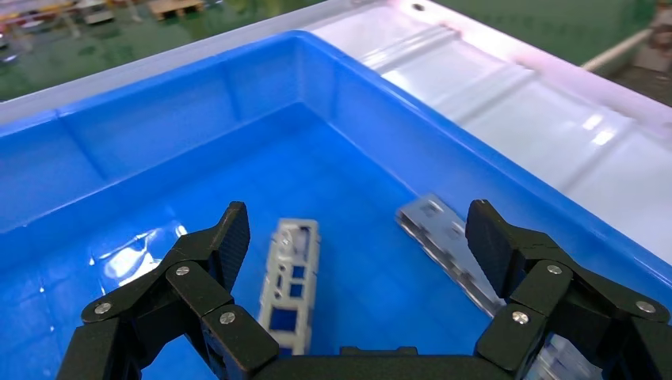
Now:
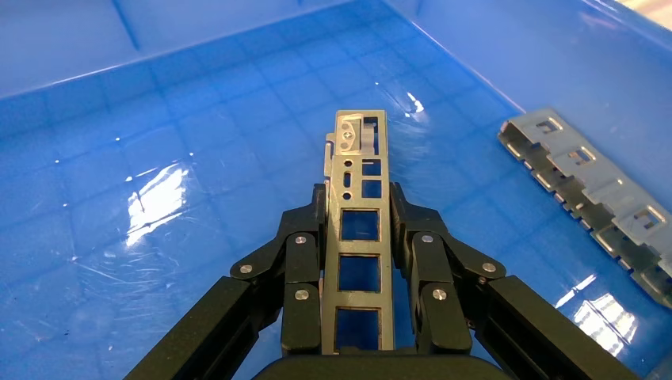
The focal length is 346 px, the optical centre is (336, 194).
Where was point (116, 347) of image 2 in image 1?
out of view
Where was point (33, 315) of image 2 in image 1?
out of view
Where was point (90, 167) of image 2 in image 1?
[72, 287]
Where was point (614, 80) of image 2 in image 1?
[467, 178]
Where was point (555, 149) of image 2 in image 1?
[434, 228]
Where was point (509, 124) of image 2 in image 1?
[401, 212]
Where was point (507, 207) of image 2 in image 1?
[405, 278]
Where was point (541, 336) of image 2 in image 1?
on the gripper
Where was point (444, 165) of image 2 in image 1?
[357, 249]
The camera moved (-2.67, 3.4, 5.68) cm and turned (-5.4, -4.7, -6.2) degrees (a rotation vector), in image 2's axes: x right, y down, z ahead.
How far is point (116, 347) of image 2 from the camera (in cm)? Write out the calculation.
Same point in image 1: out of view, so can't triangulate
Estimated depth ≈ 13.0 cm
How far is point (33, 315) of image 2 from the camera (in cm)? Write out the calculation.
Same point in image 1: out of view, so can't triangulate
Estimated depth ≈ 13.4 cm
